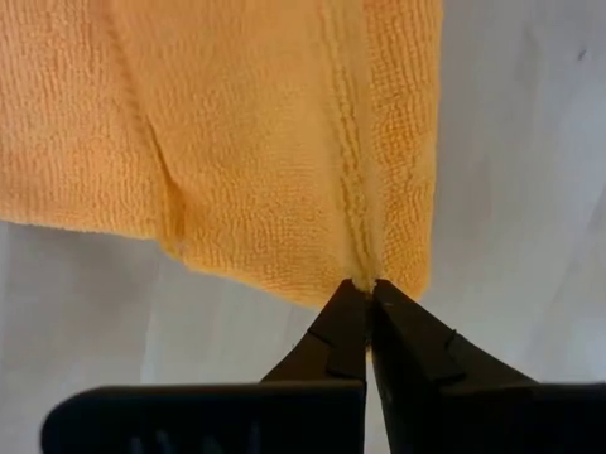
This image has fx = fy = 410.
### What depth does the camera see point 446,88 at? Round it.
12cm

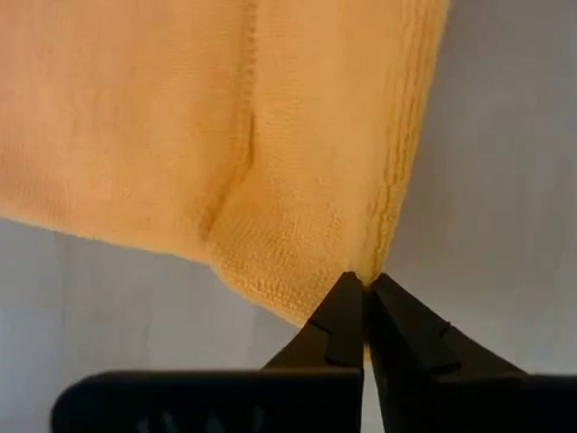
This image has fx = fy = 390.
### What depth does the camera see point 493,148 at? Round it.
12cm

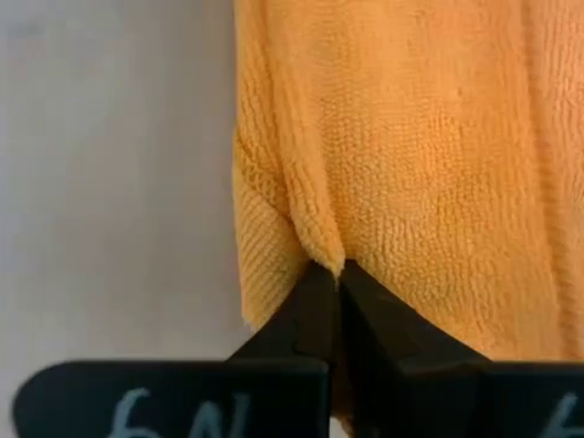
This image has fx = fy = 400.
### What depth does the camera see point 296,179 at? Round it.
11cm

